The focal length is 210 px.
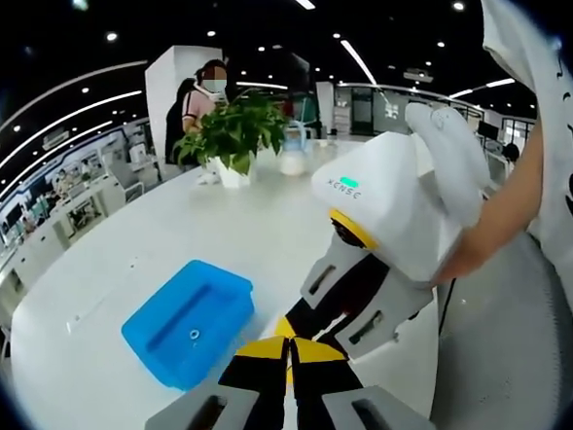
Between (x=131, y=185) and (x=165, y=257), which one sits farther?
(x=131, y=185)

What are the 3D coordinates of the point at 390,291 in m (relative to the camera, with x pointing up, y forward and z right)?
(-0.044, 0.104, 0.062)

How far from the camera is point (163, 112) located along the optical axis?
96.15 inches

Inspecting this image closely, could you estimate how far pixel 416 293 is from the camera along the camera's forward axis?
0.093 metres

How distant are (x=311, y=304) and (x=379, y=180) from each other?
11.0 centimetres

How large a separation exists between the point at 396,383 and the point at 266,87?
5.685 metres

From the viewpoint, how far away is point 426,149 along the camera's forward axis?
0.068 meters

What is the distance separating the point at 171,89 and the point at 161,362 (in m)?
3.198

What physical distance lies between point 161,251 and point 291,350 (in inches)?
17.47

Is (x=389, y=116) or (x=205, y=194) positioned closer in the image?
(x=205, y=194)

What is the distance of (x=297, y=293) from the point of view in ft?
0.958

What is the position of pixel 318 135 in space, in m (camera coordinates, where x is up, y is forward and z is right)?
(0.780, 1.883, 0.307)

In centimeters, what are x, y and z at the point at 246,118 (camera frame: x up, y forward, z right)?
(29.9, 57.1, -12.2)

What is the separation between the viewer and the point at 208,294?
0.299 metres

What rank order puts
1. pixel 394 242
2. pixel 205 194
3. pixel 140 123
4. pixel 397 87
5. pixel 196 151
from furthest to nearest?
pixel 397 87 → pixel 140 123 → pixel 205 194 → pixel 196 151 → pixel 394 242

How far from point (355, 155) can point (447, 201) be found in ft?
0.145

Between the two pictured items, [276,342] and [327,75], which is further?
[327,75]

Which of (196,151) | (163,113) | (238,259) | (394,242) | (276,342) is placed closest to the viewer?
(394,242)

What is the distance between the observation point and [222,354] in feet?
0.674

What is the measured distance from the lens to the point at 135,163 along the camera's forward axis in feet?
8.124

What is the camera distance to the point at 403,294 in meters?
0.098

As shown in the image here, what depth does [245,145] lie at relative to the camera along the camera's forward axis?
0.592 meters

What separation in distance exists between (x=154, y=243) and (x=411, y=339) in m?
0.580
